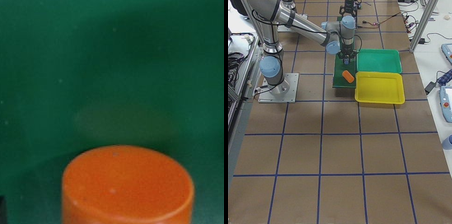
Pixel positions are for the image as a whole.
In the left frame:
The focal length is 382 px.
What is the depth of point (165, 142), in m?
0.154
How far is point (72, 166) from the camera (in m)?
0.145
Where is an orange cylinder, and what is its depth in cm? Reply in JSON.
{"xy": [127, 205], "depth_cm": 12.9}
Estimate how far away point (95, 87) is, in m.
0.149
